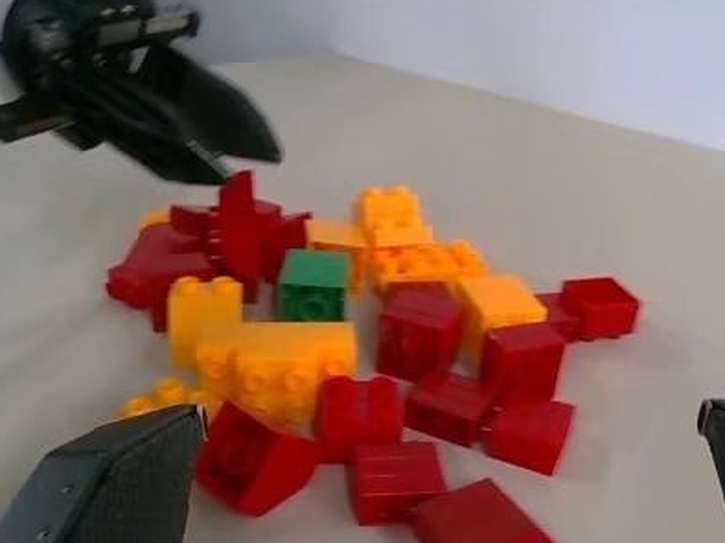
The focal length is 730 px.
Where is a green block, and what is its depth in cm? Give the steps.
Pixel: (313, 286)
Edges: (278, 285), (346, 285)
Apparent size = 346 - 278 = 68 px
Actual size ≈ 3.1 cm
Depth = focal length × actual size / apparent size = 730 × 3.1 / 68 = 33.3 cm
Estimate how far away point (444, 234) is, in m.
0.474
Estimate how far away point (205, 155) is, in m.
0.300
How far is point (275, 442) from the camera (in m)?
0.245
